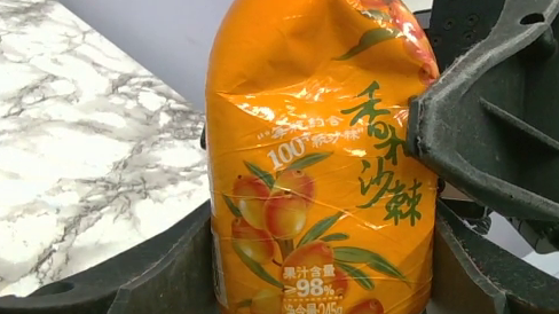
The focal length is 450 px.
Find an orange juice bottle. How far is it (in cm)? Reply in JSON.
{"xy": [321, 57], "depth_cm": 10.6}
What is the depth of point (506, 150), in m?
0.139
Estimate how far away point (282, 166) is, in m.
0.102
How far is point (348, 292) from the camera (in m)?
0.106
